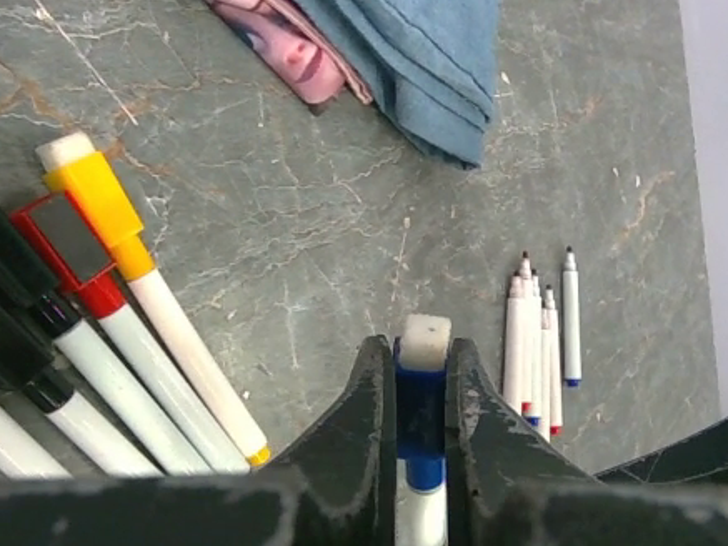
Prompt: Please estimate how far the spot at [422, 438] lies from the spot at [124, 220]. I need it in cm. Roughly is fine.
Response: ~10 cm

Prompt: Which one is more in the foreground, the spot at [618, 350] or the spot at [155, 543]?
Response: I'd say the spot at [155, 543].

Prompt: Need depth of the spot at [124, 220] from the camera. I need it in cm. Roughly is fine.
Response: Maybe 18 cm.

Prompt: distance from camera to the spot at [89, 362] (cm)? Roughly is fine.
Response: 18 cm, roughly.

